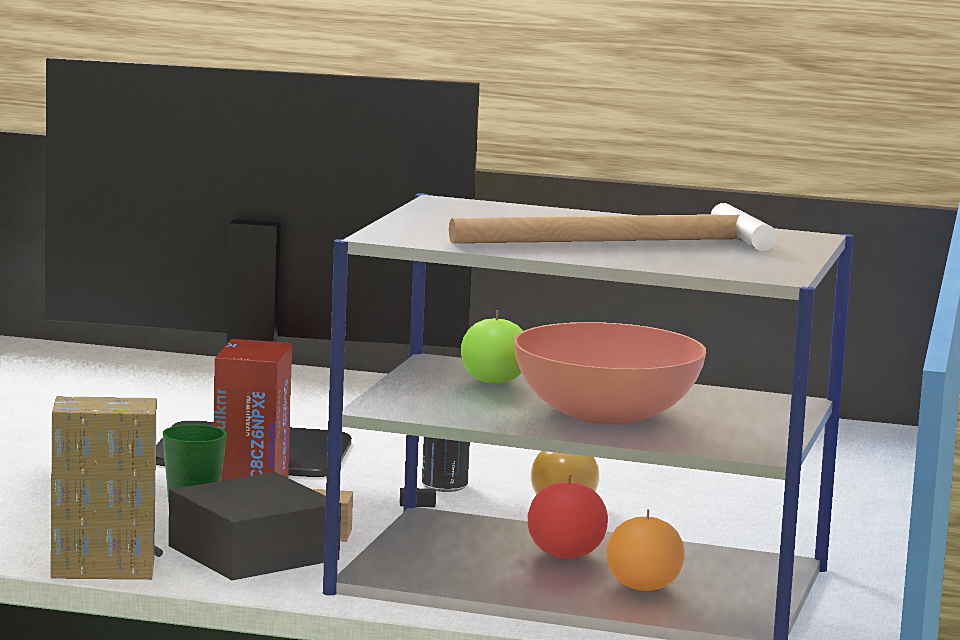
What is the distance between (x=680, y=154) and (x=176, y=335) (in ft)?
5.50

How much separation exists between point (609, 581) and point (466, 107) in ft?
2.01

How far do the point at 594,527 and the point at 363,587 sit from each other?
0.831 ft

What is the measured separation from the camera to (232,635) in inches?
140.45

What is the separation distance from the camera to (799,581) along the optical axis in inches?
103.97

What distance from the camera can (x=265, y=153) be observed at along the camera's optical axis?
2.96 m

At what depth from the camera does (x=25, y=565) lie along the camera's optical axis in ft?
8.59

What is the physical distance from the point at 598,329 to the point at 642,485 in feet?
1.25

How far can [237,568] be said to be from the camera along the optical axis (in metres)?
2.60

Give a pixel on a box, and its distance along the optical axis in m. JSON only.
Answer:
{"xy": [249, 525], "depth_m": 2.600}

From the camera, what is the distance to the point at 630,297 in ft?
10.96

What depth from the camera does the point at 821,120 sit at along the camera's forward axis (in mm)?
4842

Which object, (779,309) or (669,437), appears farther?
(779,309)

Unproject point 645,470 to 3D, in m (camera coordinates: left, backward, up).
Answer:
(-0.196, -3.048, -0.178)

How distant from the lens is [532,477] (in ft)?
9.44

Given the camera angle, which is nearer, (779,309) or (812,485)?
(812,485)

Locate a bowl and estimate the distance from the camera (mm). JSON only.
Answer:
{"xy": [608, 385], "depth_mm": 2483}

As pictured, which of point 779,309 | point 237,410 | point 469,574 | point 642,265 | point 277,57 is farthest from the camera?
point 277,57

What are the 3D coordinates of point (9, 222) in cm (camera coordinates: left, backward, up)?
(64.0, -350.5, 13.3)
